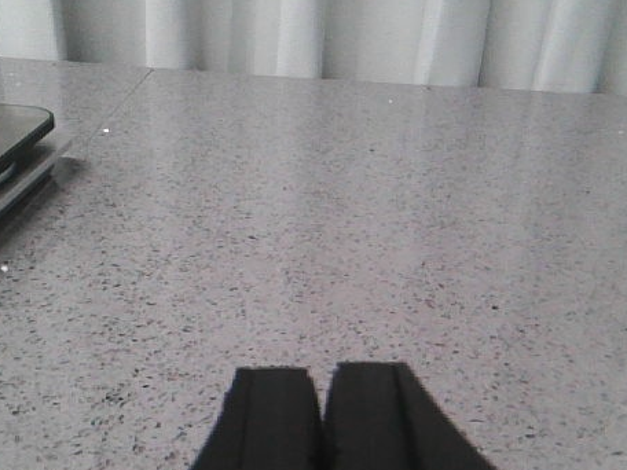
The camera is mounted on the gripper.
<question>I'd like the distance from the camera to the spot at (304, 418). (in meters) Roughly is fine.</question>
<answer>about 0.09 m</answer>
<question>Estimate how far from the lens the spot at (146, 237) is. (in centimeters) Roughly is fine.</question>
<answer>about 35 cm</answer>
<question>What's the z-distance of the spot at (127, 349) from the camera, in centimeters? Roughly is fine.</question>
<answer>about 26 cm</answer>
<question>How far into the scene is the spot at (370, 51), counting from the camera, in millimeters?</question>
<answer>about 697 mm</answer>
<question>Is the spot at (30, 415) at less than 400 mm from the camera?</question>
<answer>yes</answer>
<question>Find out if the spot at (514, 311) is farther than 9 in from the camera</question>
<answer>yes</answer>
